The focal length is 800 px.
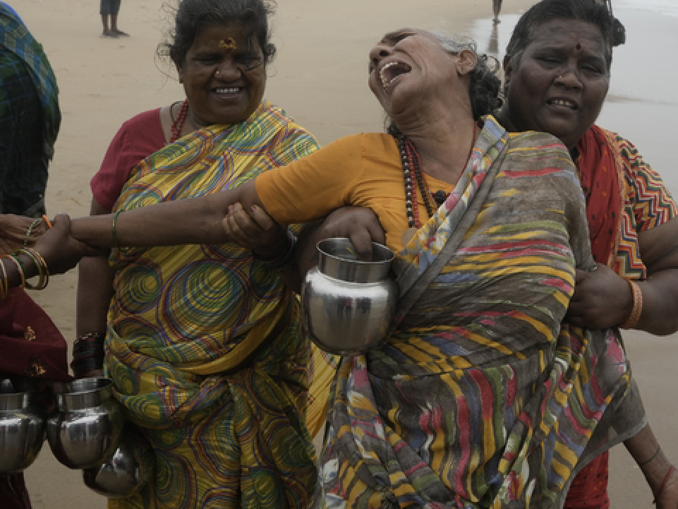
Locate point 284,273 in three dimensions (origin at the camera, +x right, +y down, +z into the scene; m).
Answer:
(-0.15, 0.05, 2.12)

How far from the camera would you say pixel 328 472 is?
5.79ft

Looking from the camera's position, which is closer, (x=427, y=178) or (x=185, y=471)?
(x=427, y=178)

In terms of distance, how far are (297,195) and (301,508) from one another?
1.01 metres

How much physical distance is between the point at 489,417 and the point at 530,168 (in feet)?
1.70

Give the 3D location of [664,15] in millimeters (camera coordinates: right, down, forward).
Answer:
(10993, -8074, 26928)

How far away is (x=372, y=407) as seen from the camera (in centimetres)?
170

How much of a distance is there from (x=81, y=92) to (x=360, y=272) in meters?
7.91

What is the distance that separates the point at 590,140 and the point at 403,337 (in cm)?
72

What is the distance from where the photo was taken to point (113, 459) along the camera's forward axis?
85.9 inches

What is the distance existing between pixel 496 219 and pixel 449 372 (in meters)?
0.32

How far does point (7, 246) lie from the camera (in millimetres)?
2006

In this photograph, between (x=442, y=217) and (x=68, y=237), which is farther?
(x=68, y=237)

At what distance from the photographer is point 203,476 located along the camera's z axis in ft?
7.39

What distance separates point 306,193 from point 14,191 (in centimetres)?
253

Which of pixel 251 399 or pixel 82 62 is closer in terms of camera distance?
pixel 251 399

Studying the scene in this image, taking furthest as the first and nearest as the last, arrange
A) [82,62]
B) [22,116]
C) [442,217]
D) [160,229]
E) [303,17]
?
[303,17] → [82,62] → [22,116] → [160,229] → [442,217]

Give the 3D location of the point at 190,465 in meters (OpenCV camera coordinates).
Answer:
(-0.42, 0.60, 2.27)

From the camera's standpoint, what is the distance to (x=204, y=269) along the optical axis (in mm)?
2170

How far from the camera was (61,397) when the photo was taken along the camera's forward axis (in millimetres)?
2078

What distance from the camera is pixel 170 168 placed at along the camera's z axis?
7.18ft

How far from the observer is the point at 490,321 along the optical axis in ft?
5.29

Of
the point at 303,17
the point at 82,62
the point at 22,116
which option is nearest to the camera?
the point at 22,116
